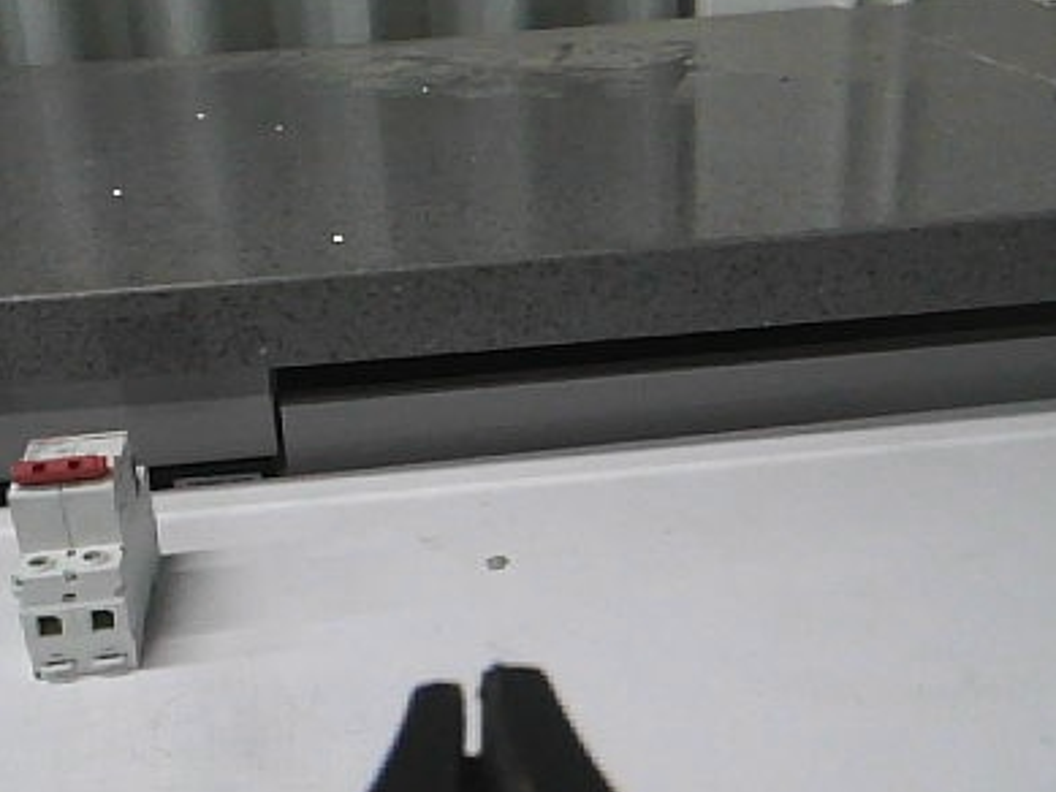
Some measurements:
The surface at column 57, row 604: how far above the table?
0.031 metres
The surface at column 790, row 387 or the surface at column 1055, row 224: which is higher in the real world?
The surface at column 1055, row 224
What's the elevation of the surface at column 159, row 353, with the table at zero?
0.069 metres
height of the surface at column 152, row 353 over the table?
0.069 metres
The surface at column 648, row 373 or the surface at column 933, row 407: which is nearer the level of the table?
The surface at column 933, row 407
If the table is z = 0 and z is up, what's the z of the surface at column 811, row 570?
0.000 metres
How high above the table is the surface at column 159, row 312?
0.087 metres
